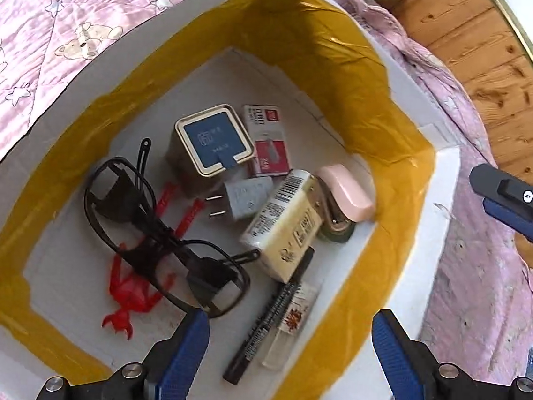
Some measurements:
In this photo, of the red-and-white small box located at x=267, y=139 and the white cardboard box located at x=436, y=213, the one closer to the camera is the white cardboard box.
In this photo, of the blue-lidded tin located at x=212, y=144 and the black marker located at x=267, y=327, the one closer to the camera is the blue-lidded tin.
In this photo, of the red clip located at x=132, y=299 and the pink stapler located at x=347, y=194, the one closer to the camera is the red clip.
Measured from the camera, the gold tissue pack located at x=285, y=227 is 20.8 centimeters away.
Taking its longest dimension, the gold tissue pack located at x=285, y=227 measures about 8.1 centimeters.
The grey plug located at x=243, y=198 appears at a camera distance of 22.1 centimeters.
